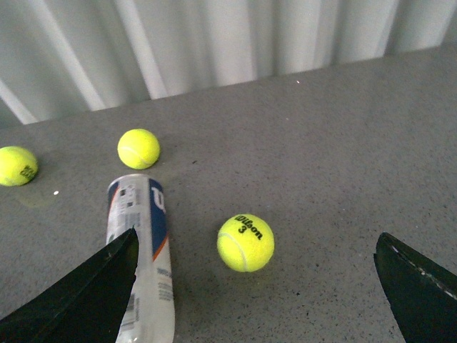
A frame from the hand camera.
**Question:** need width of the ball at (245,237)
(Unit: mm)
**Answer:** about 64 mm

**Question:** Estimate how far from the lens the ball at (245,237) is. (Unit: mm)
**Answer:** about 310 mm

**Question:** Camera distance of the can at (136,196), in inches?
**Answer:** about 13.9 in

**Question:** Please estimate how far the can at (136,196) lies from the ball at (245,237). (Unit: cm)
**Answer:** about 14.6 cm

